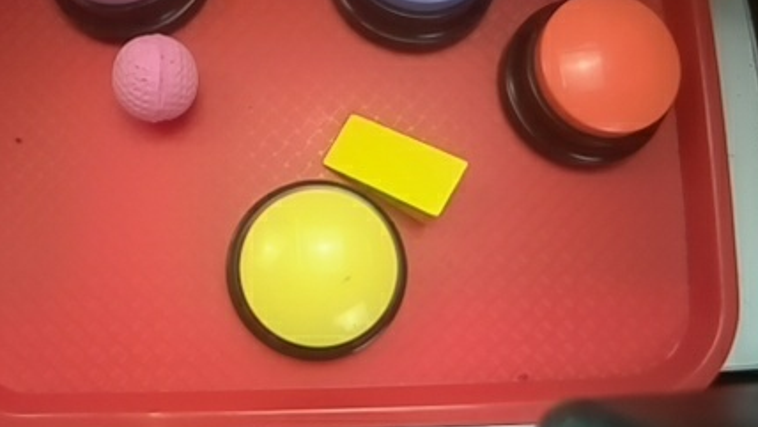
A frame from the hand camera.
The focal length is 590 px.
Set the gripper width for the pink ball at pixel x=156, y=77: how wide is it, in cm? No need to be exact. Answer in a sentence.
The span of the pink ball at pixel x=156, y=77 from edge to edge is 4cm.
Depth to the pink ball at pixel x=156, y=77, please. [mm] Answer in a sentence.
The range from the camera to the pink ball at pixel x=156, y=77 is 270mm.
